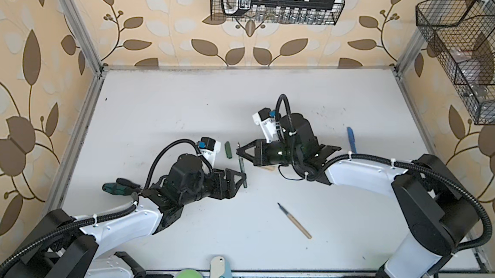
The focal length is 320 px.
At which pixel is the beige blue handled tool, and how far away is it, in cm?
(218, 274), 74.6 cm
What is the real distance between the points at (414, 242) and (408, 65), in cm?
86.5
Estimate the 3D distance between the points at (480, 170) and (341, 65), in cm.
55.4
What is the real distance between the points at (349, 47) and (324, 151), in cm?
60.7
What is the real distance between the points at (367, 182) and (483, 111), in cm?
31.5
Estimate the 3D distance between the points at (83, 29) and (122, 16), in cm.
15.5
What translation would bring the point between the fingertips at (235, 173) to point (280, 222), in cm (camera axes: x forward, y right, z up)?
0.8, 12.1, -13.6
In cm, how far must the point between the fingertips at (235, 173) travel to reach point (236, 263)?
22.0
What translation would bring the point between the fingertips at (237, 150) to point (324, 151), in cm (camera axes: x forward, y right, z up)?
-15.5, 19.2, 2.2
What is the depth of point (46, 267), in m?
0.450
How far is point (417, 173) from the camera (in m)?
0.518
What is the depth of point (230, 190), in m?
0.755
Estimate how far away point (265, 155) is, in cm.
79.0
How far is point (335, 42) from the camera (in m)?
1.168
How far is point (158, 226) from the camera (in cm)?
62.7
